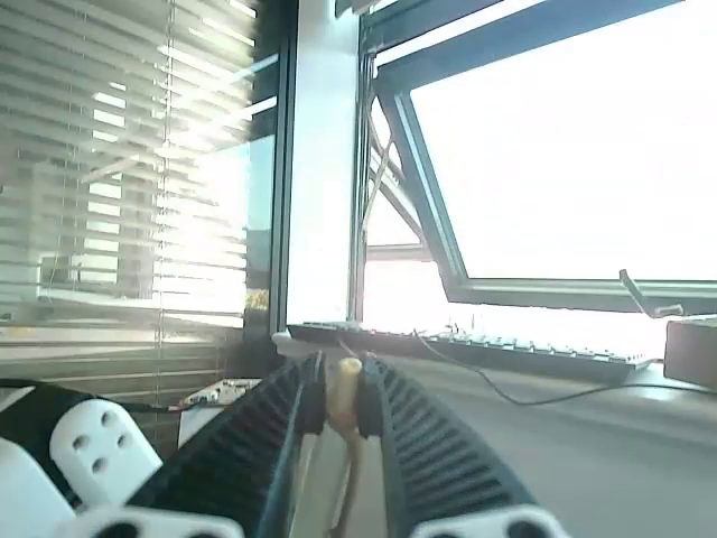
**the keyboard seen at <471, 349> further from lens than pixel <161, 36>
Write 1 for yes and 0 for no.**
0

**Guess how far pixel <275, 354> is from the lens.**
830 mm

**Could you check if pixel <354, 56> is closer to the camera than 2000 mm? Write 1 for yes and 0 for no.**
1

